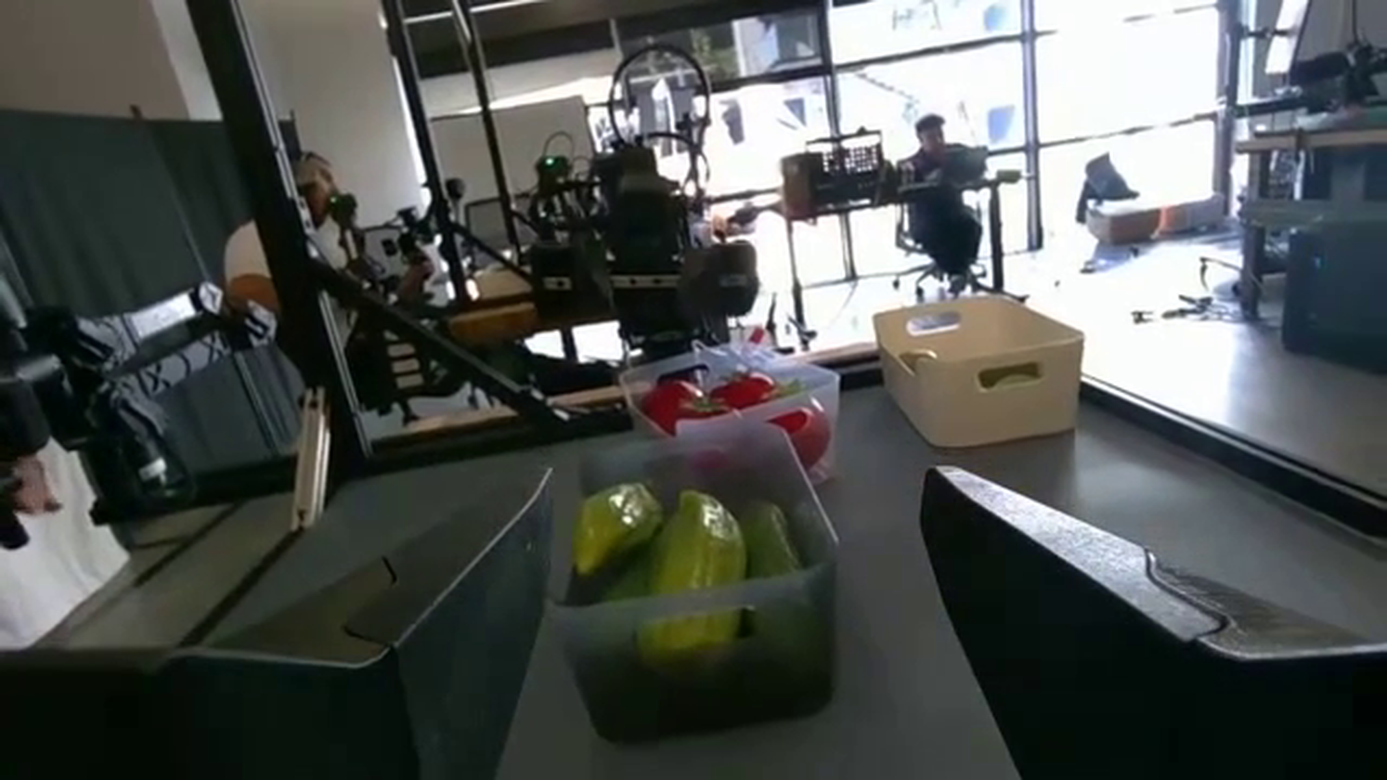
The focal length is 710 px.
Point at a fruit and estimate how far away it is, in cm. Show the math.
Position in the image: (623, 516)
Edge pixels: (592, 497), (626, 551)
Size in the image = √((626 - 592)² + (551 - 497)²) = 64 px
True size ≈ 3.8 cm
Depth = focal length · true size / size in the image = 710 · 3.8 / 64 = 42.2 cm
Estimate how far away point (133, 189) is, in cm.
246.0
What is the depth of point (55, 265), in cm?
210.9
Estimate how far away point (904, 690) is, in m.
0.343
